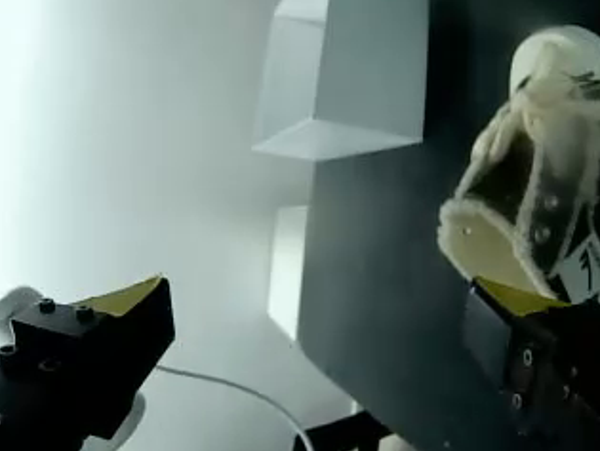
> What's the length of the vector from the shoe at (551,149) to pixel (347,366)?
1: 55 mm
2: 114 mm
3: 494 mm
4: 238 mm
3
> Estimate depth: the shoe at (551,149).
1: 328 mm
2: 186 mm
2
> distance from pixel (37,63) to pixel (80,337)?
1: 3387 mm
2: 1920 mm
2
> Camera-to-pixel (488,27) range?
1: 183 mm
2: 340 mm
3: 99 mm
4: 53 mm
2
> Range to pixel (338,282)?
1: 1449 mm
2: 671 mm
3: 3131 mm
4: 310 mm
2
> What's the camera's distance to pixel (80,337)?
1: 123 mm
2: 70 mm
2
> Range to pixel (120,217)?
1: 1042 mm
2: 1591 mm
2
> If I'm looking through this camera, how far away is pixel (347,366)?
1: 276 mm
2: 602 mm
2
